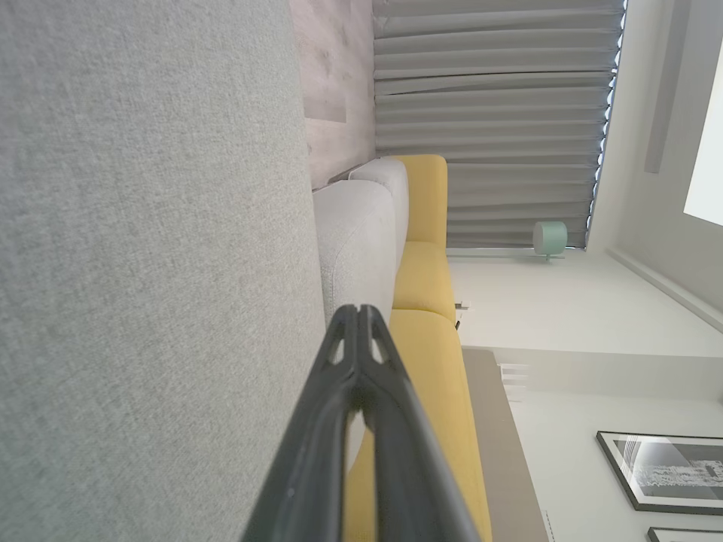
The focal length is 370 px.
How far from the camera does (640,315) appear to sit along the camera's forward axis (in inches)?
89.80

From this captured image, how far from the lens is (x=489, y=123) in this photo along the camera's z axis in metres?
3.343

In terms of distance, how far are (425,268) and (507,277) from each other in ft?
3.424

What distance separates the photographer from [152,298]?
0.153 meters

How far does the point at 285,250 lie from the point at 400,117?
3.437 m

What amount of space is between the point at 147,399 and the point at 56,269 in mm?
66

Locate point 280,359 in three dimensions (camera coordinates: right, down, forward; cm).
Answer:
(-6.3, 6.9, 28.3)

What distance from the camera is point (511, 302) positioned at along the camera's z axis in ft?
8.258

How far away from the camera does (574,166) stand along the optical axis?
3366 mm

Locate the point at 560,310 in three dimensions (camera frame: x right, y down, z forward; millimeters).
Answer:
(1285, 256, 2366)

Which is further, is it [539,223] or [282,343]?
[539,223]

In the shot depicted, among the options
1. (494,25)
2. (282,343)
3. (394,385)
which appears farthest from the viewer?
(494,25)

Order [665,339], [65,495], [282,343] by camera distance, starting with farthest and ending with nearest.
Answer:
[665,339], [282,343], [65,495]

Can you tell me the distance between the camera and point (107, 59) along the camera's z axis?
0.442ft

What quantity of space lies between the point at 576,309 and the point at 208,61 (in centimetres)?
266.2

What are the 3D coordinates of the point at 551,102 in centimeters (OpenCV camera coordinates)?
(164.7, -146.0, 322.6)

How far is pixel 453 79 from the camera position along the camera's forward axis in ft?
10.716

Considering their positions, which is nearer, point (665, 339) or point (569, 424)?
point (569, 424)

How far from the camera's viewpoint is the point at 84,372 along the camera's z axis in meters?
0.122

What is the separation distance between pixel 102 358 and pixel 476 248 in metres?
3.814

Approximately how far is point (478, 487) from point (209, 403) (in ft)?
3.032

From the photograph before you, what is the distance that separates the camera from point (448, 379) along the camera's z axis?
125.1cm

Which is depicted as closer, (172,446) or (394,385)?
(394,385)
